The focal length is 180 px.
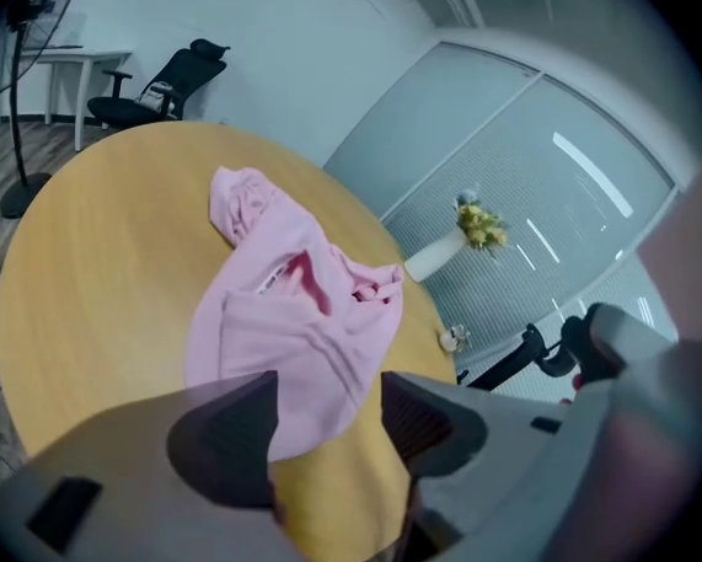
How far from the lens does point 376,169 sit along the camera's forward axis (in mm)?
1398

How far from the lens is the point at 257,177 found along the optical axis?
27.0cm

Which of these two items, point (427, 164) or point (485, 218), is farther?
point (427, 164)

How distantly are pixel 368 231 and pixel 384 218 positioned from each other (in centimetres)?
81.0

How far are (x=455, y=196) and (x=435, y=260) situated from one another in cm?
69.9

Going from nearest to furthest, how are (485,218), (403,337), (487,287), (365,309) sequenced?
(365,309), (403,337), (485,218), (487,287)

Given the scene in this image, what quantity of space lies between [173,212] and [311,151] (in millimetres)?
2027

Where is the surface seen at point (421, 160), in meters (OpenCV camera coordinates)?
(0.511, -0.850, 1.153)

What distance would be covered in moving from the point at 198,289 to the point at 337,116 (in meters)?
2.112

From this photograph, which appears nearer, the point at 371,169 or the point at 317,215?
the point at 317,215

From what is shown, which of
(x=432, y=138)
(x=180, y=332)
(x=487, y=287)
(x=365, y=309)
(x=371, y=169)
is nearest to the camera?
(x=180, y=332)

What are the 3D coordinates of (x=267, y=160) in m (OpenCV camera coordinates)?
(-0.212, -0.318, 0.404)

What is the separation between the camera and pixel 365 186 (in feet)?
4.822

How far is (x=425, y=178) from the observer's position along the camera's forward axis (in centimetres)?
113.3

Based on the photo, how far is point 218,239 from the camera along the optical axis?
18.8 cm

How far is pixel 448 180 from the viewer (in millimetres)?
1040

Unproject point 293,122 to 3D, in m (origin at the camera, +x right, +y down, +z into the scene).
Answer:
(-0.522, -1.542, 1.406)

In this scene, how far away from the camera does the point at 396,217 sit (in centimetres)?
127.6

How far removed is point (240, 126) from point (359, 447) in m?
2.239

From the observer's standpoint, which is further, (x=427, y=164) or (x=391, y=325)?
(x=427, y=164)

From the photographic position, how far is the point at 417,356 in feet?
1.237

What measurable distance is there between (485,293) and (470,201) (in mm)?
612

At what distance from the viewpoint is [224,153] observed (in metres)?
0.291
